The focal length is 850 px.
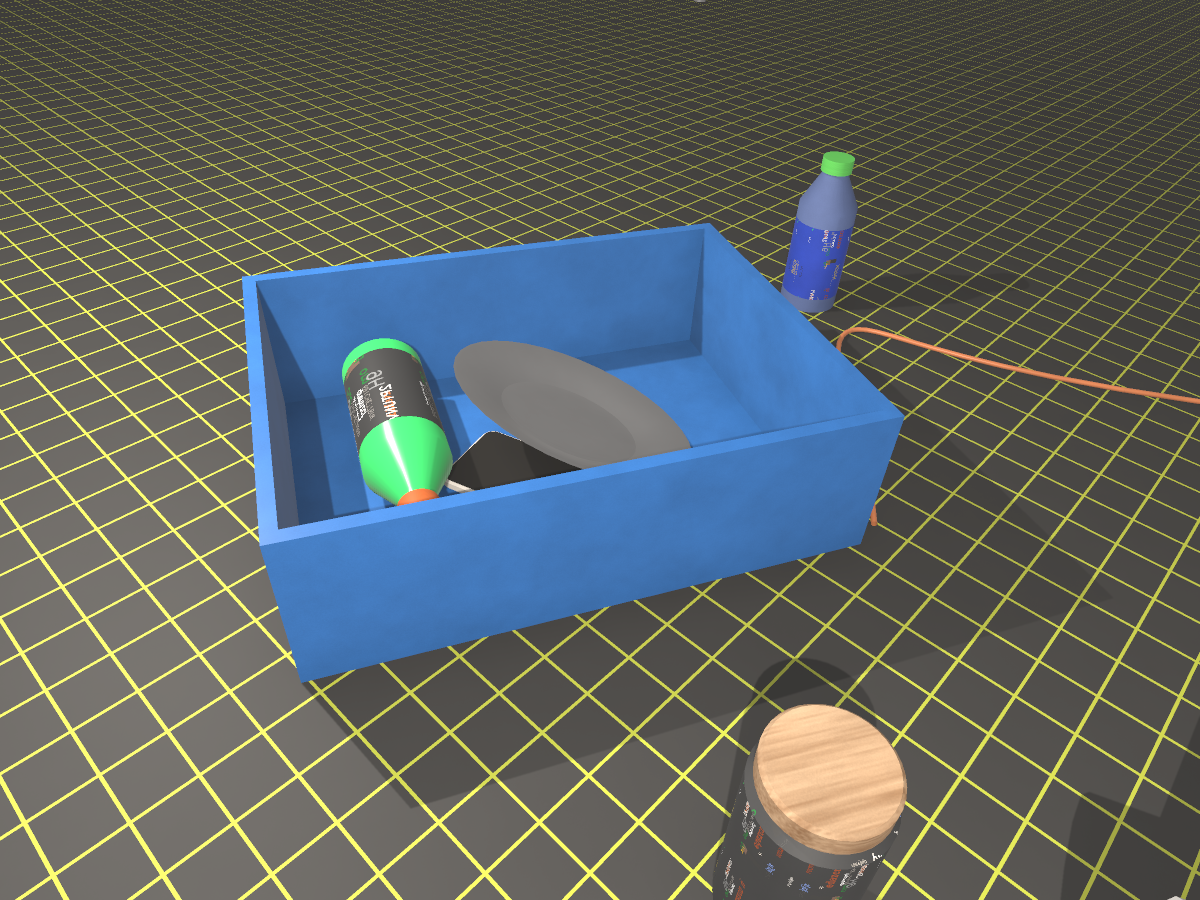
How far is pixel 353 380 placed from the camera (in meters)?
0.664

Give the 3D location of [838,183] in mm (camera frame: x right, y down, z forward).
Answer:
(230, -257, 815)

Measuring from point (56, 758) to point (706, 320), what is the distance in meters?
0.590

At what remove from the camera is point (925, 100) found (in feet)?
4.842

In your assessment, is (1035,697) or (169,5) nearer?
(1035,697)

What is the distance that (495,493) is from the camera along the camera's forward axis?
1.570ft

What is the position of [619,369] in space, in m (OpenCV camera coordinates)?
(0.018, -0.075, 0.787)

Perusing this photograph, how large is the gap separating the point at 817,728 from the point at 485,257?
0.481 meters

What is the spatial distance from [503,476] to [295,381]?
209 mm

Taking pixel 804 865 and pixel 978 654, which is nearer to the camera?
pixel 804 865

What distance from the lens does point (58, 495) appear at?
631mm

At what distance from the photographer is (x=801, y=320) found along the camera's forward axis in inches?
25.27

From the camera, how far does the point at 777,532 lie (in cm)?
58.6

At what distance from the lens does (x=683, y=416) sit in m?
0.736

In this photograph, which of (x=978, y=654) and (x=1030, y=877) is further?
(x=978, y=654)

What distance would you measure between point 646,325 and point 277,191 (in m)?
0.559

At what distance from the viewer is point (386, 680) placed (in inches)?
20.48
